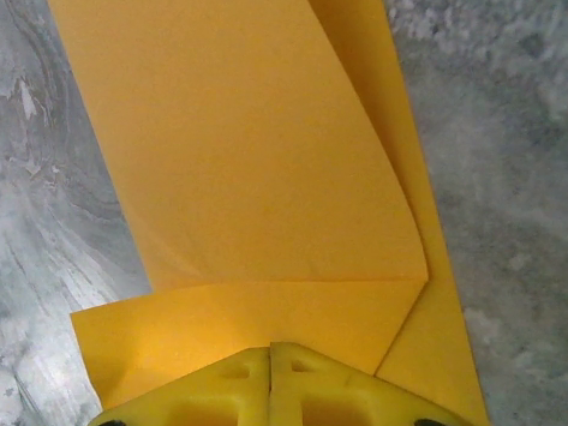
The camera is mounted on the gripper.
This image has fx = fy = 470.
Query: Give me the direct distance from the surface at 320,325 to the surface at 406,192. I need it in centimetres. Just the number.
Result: 3.2
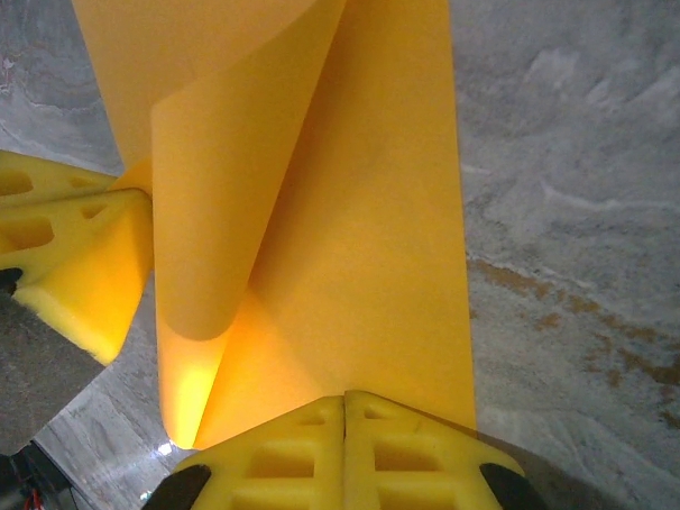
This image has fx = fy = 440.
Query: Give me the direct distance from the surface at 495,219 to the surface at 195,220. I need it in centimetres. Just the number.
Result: 5.2
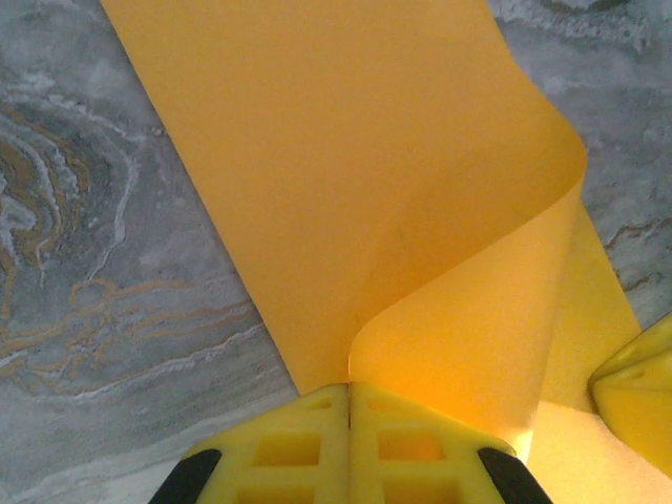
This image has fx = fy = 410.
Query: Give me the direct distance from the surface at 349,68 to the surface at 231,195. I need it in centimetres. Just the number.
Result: 4.1
